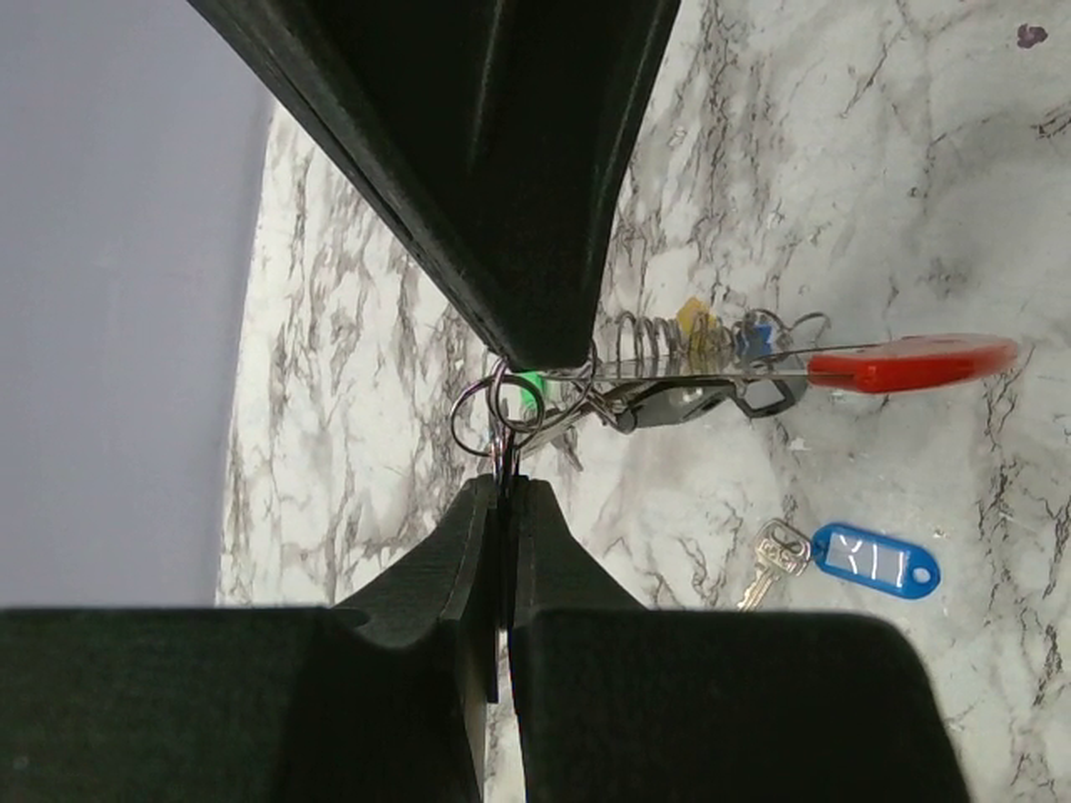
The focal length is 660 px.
Prompt: Scanning sideways across the image, starting from which edge, left or right, would the silver key @ (782, 551) turn up sooner?
Response: right

Prompt: The silver key @ (782, 551) should sit in the middle of the final image. Adding canvas is not allowed, only trimming: which side, right or left?
Response: left

